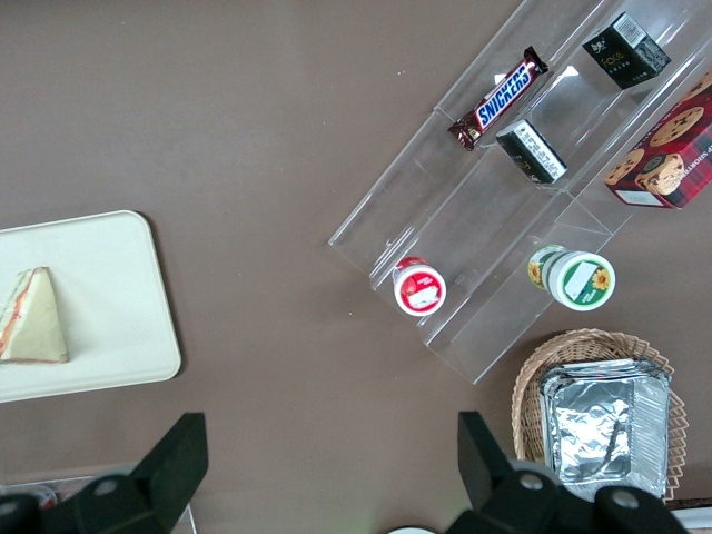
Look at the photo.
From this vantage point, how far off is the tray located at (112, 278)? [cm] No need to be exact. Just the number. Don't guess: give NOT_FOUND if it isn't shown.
63
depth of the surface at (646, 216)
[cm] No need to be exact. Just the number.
60
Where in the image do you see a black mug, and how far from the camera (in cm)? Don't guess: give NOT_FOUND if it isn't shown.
NOT_FOUND
